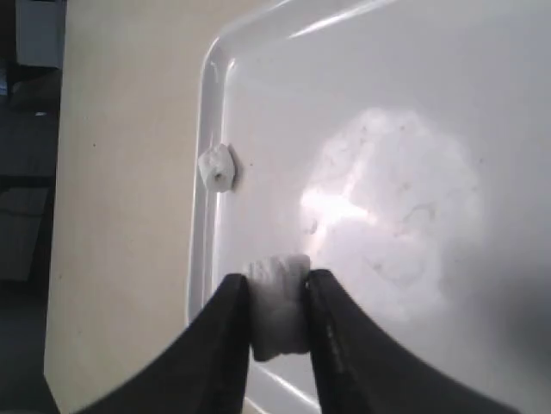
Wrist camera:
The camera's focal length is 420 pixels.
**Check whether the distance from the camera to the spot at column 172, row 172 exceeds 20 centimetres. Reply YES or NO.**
YES

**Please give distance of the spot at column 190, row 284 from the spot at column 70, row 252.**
39.8 centimetres

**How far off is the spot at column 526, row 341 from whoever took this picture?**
11.9 centimetres

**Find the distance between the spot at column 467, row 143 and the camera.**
13.5 centimetres

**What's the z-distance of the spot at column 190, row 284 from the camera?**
27.2 centimetres

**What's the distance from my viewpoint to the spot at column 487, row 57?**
13.1 centimetres

